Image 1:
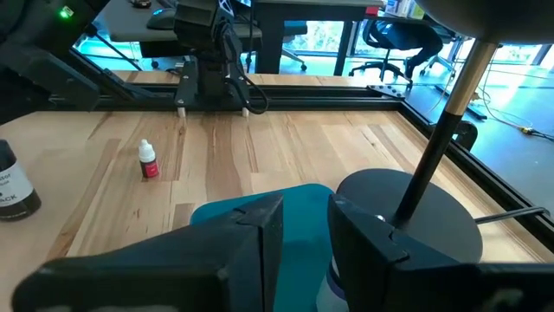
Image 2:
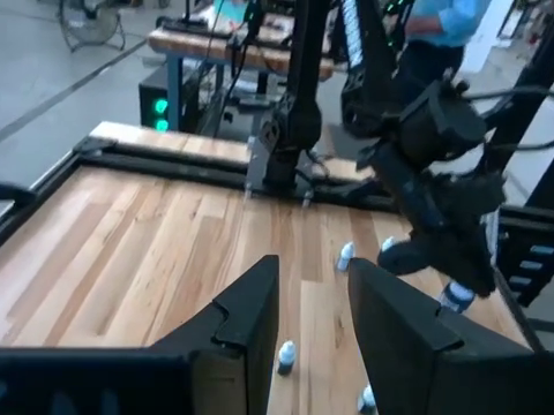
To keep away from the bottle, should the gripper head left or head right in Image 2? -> Left.
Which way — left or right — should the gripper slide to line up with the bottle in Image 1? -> Left.
